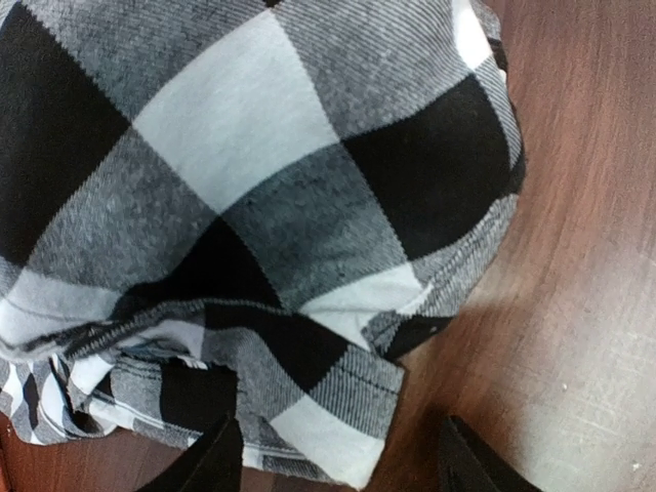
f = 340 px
nearest to cam (the point at 79,312|the point at 412,401) = point at 79,312
larger camera distance the point at 462,254 or the point at 105,191 = point at 462,254
distance between the point at 208,456 and the point at 412,401 (cm) = 6.2
